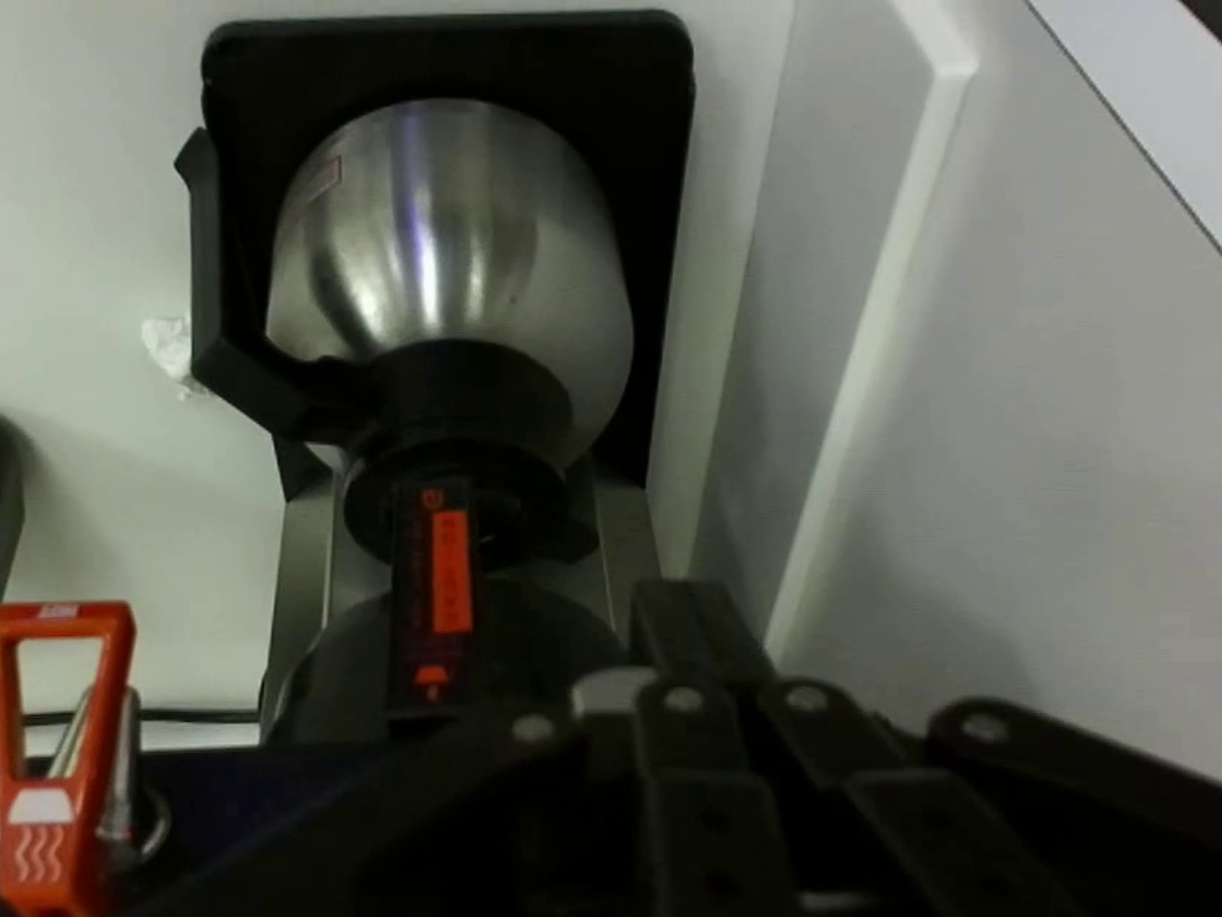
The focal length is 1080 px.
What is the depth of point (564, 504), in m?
0.44
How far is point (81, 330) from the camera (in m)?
0.58
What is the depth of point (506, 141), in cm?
47.6
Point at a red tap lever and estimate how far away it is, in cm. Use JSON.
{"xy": [50, 851], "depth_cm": 20.1}
